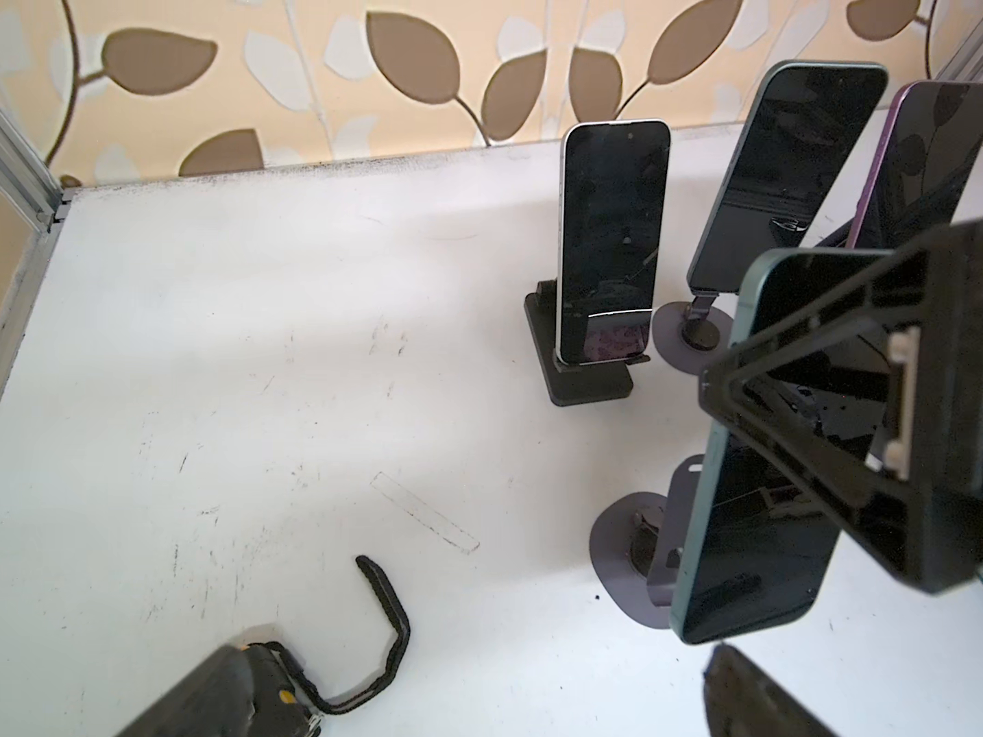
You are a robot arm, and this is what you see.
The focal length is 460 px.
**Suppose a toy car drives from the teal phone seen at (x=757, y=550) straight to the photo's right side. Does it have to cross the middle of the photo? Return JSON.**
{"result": "no"}

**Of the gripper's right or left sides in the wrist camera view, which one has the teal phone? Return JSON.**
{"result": "right"}

